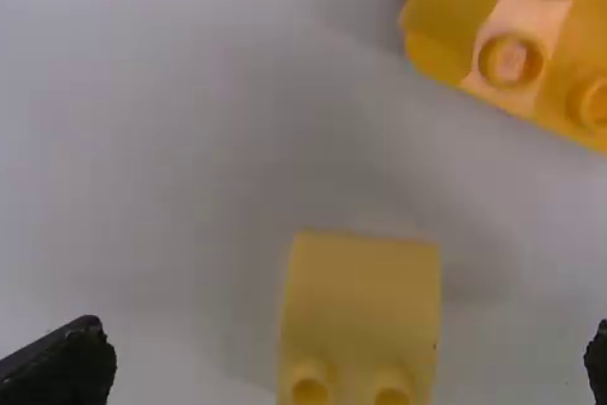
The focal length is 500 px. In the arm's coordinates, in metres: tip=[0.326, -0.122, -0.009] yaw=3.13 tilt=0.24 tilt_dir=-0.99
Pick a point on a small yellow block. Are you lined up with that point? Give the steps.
Small yellow block: pixel (363, 295)
Going straight down, the gripper lands at: (347, 345)
Offset right in the image ~ 0.003 m
Offset up in the image ~ 0.009 m
Image right, in the arm's axes = (cos(yaw), sin(yaw)) = (cos(3.13), sin(3.13)) = (-1.000, 0.012)
Image up, in the arm's axes = (-sin(yaw), cos(yaw)) = (-0.012, -1.000)
Move = offset right * image right + offset up * image up = 0.003 * (-1.000, 0.012) + 0.009 * (-0.012, -1.000) = (-0.003, -0.009) m
Target = tip + move = (0.326, -0.122) + (-0.003, -0.009) = (0.323, -0.131) m
Distance to move = sqrt((-0.003)**2 + (-0.009)**2) = 0.009 m
Lined up (within 0.02 m)? 0.009 < 0.02, so yes
